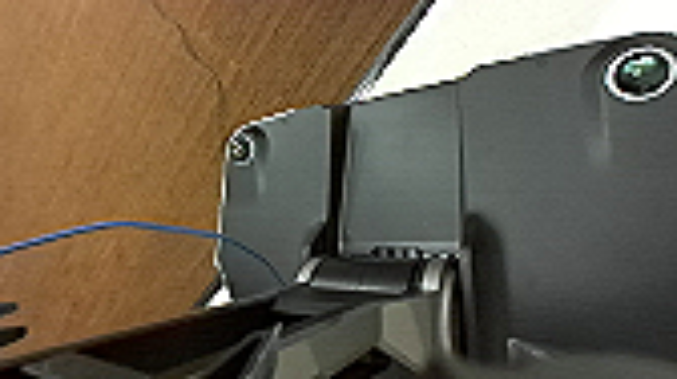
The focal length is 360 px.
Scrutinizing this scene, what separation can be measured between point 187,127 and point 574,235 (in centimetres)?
107.7

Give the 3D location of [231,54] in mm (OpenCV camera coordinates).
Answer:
(-317, -405, 1089)

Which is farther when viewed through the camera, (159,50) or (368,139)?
(159,50)

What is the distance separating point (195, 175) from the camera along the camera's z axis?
110.5cm

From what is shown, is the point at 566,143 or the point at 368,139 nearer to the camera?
the point at 566,143

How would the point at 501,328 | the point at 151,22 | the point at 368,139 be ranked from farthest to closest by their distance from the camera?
the point at 151,22 > the point at 368,139 > the point at 501,328

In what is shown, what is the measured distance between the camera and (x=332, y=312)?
0.845 feet

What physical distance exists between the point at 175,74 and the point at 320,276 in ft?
3.377

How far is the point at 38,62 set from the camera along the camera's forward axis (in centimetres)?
140.8

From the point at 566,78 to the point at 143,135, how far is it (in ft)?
4.061

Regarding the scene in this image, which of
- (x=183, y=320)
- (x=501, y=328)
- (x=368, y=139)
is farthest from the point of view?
(x=368, y=139)

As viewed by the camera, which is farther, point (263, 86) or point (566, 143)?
point (263, 86)

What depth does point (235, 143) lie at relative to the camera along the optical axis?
0.623 metres

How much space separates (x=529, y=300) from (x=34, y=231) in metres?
1.788

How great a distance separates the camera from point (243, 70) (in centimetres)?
106.1

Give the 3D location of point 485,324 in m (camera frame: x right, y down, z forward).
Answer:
(0.152, 0.139, 0.374)

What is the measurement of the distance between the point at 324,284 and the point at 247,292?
21.8 centimetres

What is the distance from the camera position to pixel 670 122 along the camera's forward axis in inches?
13.61

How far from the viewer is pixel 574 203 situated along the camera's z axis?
37.7 centimetres

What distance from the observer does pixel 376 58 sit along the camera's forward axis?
85.0 centimetres

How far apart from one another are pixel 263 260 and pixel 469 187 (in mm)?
329

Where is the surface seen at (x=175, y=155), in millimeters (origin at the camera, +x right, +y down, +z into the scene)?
(-514, -109, 1154)

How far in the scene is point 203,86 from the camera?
112.5 cm
